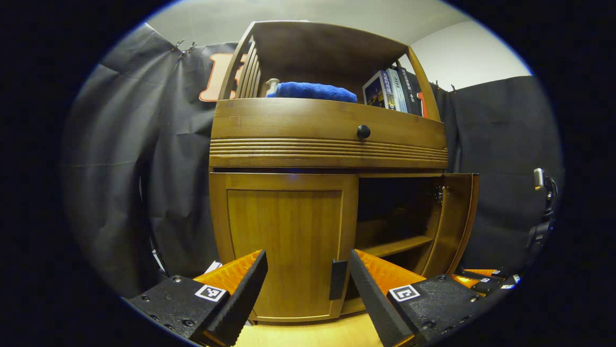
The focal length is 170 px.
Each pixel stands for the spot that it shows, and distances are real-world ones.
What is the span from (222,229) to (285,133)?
0.755 feet

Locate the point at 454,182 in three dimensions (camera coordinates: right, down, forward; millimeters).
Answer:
(347, 25, 290)

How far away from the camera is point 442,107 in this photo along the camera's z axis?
0.73m

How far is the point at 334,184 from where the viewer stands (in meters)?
0.29

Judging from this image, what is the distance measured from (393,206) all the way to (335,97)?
462 millimetres

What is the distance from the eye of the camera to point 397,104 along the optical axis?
425mm

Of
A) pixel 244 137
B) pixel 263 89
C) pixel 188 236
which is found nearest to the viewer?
pixel 244 137

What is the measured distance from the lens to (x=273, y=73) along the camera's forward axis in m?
0.62

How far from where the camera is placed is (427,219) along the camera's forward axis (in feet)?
1.22

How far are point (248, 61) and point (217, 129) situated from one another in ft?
1.15

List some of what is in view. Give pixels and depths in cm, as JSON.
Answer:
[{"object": "dark handle", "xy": [337, 279], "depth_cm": 28.8}, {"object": "wooden shoe cabinet", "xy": [326, 140], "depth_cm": 28.5}, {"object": "drawer knob", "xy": [363, 131], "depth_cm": 27.9}, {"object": "blue towel", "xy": [312, 91], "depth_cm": 31.0}, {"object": "shelf", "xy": [395, 245], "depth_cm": 35.1}]

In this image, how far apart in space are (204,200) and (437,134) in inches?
30.76

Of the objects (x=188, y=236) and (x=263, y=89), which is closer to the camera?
(x=188, y=236)

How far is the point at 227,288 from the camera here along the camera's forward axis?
73 millimetres

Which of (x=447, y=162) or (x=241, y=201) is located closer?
(x=241, y=201)

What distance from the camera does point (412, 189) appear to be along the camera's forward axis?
455mm

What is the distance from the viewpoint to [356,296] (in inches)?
16.14

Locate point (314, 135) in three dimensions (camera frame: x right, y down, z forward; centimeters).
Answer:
(1.2, -7.3, 28.2)
